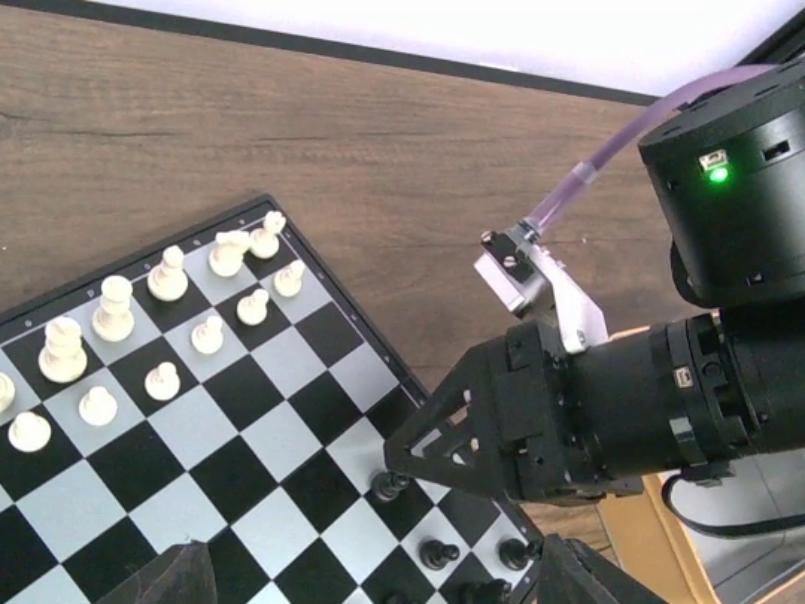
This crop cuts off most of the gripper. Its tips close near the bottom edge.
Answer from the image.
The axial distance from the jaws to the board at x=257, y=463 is 17.1 cm.
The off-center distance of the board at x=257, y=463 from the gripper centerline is 5.9 cm left.
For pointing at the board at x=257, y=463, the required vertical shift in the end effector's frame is down.
